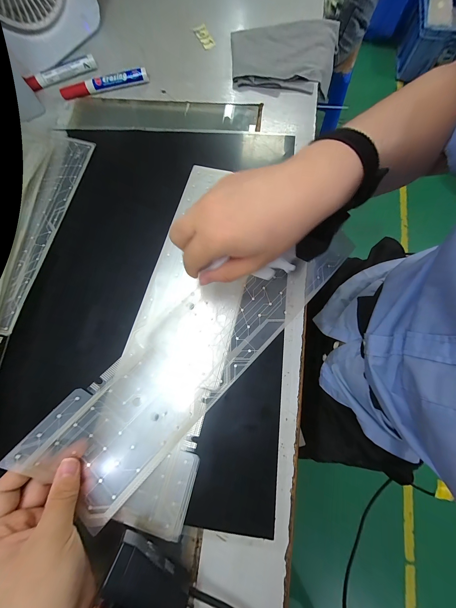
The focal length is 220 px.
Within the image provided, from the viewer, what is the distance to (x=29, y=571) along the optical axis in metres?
0.15

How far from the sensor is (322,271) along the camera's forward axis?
26.7cm

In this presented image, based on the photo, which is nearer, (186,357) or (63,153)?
(186,357)

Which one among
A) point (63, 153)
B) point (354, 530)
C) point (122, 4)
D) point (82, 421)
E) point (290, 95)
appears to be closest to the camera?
point (82, 421)

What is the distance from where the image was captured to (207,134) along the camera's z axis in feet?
1.06

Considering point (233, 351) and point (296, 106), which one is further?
point (296, 106)

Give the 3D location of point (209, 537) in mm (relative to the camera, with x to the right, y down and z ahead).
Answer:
(-17, 222, 207)

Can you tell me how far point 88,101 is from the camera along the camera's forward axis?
1.161 feet

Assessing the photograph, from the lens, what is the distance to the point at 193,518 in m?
0.21

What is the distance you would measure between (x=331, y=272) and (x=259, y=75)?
0.33 metres

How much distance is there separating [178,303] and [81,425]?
15.3 centimetres

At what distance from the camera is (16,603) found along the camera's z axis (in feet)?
0.47

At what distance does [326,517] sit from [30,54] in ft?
5.41

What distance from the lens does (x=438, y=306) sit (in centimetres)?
23.8

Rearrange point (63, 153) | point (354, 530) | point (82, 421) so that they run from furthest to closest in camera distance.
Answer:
point (354, 530)
point (63, 153)
point (82, 421)

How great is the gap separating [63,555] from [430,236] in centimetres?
98.3

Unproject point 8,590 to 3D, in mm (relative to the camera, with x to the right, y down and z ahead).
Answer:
(-149, 194, 147)

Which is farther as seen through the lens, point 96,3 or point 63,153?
point 96,3

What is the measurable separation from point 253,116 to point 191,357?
364 millimetres

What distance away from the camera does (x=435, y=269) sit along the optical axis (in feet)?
0.81

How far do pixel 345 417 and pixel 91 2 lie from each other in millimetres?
831

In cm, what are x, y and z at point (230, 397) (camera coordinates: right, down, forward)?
(0.2, 10.1, 23.4)

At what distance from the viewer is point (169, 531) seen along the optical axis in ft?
0.69
